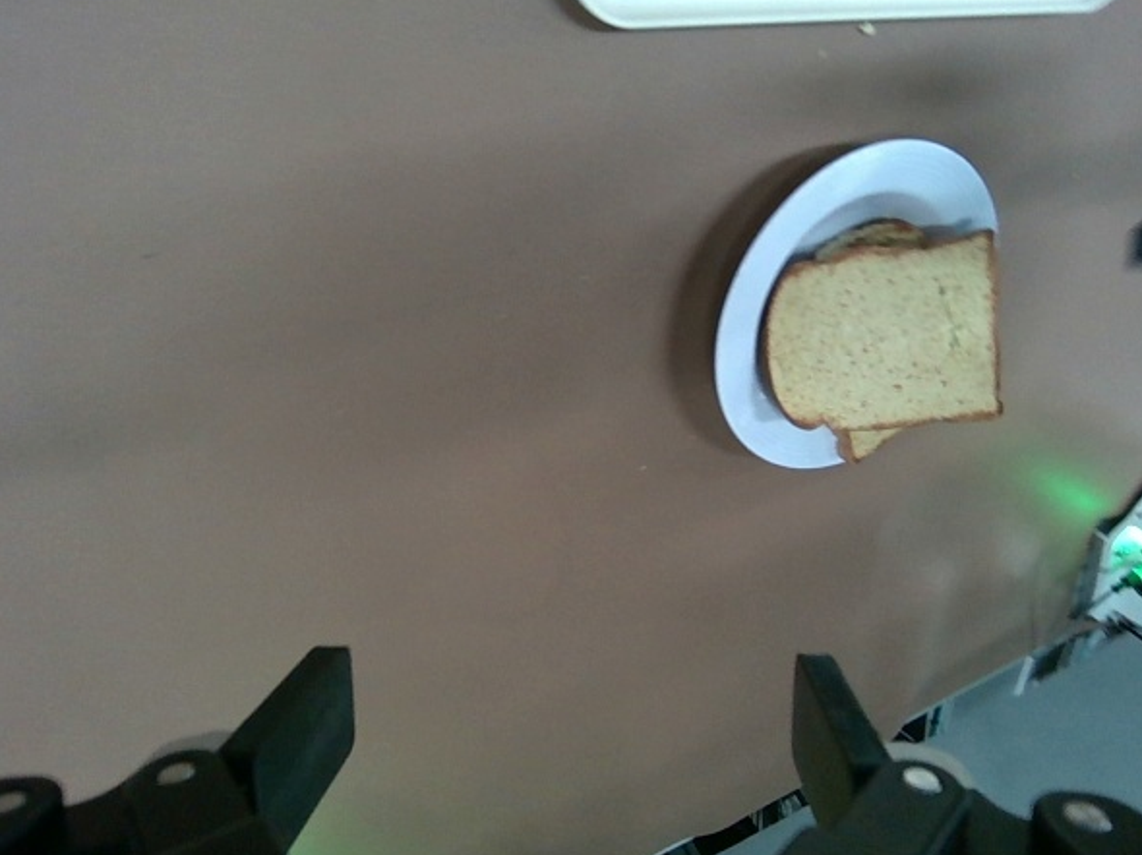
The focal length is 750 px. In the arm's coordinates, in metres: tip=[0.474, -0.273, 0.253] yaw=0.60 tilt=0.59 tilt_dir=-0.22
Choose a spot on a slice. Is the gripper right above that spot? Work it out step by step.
Slice: at (887, 335)
Where the gripper would land: (378, 308)
Gap right in the picture ≈ 0.280 m
Gap up in the picture ≈ -0.047 m
Picture right, in the arm's axes = (cos(yaw), sin(yaw)) = (cos(0.60), sin(0.60)) = (0.825, 0.565)
Picture up, in the arm's axes = (-sin(yaw), cos(yaw)) = (-0.565, 0.825)
Move = gap right · picture right + gap up · picture up = 0.280 · (0.825, 0.565) + (-0.047) · (-0.565, 0.825) = (0.258, 0.119) m
Goal = tip + move = (0.474, -0.273) + (0.258, 0.119) = (0.732, -0.154) m
Distance to move = √(0.258² + 0.119²) = 0.284 m
Lined up (within 0.02 m)? 0.284 ≥ 0.02, so no
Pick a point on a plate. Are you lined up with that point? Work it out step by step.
Plate: at (746, 347)
Where the gripper would land: (378, 308)
Gap right in the picture ≈ 0.202 m
Gap up in the picture ≈ -0.052 m
Picture right, in the arm's axes = (cos(yaw), sin(yaw)) = (cos(0.60), sin(0.60)) = (0.825, 0.565)
Picture up, in the arm's axes = (-sin(yaw), cos(yaw)) = (-0.565, 0.825)
Move = gap right · picture right + gap up · picture up = 0.202 · (0.825, 0.565) + (-0.052) · (-0.565, 0.825) = (0.196, 0.071) m
Goal = tip + move = (0.474, -0.273) + (0.196, 0.071) = (0.670, -0.202) m
Distance to move = √(0.196² + 0.071²) = 0.208 m
Lined up (within 0.02 m)? 0.208 ≥ 0.02, so no
